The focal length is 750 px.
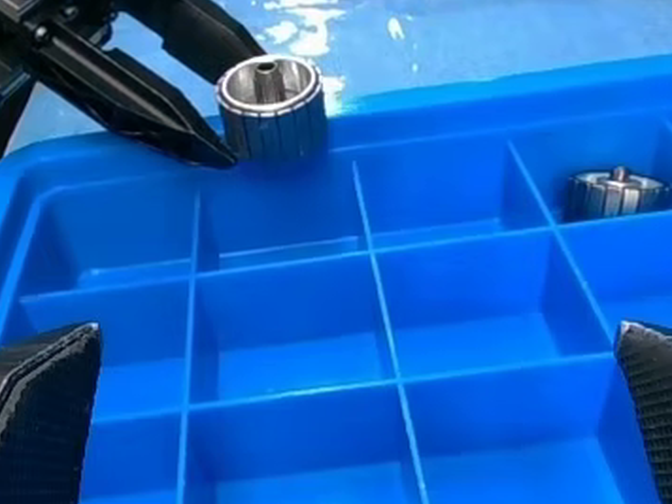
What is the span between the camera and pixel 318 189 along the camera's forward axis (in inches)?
9.97

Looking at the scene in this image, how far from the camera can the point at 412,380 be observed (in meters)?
0.183

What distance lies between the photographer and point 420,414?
188mm

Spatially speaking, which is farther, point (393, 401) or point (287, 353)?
point (287, 353)

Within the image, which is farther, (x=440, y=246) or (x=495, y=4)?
(x=495, y=4)

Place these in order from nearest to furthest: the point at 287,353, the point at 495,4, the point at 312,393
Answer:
the point at 312,393, the point at 287,353, the point at 495,4

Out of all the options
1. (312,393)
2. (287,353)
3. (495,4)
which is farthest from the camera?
(495,4)

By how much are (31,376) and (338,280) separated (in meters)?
0.147

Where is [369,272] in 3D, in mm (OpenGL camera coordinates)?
(9, -6, -218)

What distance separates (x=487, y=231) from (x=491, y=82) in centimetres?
4.9

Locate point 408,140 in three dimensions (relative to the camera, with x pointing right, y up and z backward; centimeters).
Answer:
(2.3, 3.6, -25.0)

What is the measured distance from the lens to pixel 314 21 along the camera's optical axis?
1.423ft

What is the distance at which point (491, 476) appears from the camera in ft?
0.627

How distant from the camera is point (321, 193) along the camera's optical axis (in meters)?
0.254

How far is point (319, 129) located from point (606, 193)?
9.3 cm

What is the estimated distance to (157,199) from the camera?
0.821ft

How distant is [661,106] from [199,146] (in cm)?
15.0

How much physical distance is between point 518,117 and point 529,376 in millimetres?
98

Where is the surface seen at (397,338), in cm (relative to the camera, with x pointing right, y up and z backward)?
(1.8, -2.7, -22.6)

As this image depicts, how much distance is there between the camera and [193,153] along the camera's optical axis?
0.234 meters

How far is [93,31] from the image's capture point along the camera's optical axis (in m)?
0.252

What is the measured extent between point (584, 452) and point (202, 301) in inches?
4.40

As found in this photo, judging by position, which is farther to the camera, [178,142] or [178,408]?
[178,142]
